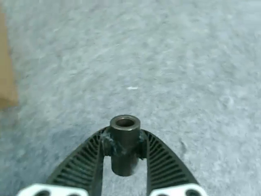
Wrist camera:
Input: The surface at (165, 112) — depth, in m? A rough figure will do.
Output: The surface at (165, 112) sits about 0.20 m away.
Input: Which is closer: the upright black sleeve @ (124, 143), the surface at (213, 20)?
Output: That's the upright black sleeve @ (124, 143).
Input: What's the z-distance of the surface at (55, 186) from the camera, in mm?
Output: That's 74 mm.
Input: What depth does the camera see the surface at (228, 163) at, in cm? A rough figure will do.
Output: Somewhere near 19 cm.
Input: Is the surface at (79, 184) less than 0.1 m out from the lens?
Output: Yes.
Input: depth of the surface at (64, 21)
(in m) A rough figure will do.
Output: Close to 0.24 m.
